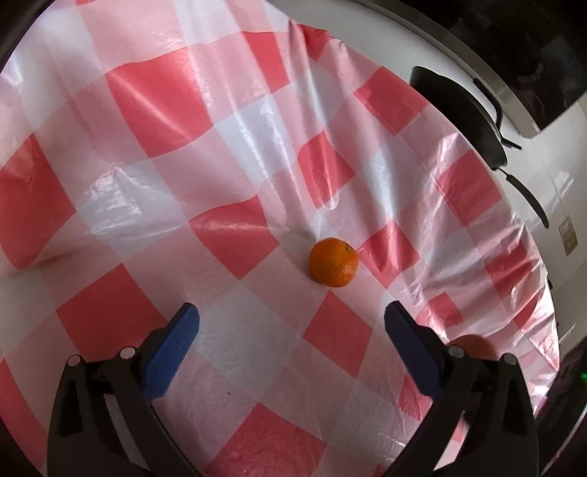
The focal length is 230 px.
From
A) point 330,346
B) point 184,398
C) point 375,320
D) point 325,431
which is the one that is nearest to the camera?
point 184,398

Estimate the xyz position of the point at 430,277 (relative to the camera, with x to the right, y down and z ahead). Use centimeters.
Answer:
(15.2, 4.0, 21.5)

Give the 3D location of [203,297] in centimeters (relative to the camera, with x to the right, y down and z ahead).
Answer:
(-5.4, 3.3, 12.6)

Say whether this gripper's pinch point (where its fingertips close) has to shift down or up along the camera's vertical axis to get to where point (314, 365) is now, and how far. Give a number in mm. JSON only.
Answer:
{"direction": "down", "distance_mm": 48}

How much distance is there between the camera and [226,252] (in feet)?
0.51

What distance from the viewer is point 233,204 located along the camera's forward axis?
153 millimetres

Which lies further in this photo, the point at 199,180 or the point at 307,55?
the point at 307,55

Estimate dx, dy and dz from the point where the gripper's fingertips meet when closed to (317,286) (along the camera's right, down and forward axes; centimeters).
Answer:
(2.0, 0.2, 5.3)

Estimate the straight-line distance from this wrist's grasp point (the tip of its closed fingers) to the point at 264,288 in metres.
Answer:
0.03

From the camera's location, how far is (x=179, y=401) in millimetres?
81

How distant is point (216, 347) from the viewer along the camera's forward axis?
0.11m

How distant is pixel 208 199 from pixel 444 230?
0.21 meters

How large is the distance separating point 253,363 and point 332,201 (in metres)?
0.16

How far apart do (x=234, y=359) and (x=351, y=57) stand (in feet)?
0.86

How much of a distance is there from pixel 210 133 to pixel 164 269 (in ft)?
0.28

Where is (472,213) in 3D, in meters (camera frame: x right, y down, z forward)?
(0.172, -0.027, 0.166)

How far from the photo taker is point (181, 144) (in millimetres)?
105

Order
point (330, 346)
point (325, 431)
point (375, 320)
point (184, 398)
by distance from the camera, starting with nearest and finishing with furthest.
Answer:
point (184, 398) < point (325, 431) < point (330, 346) < point (375, 320)

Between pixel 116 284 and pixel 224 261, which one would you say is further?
pixel 224 261

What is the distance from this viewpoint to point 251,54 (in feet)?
0.39

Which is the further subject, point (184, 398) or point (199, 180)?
point (199, 180)

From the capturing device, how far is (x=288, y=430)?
97mm

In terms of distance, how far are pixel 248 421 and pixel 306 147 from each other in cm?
20.7

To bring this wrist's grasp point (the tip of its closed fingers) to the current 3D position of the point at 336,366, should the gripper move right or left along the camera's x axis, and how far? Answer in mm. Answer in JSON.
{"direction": "right", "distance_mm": 32}

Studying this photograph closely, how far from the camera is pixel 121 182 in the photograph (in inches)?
3.69

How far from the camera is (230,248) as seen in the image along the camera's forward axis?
15.8cm
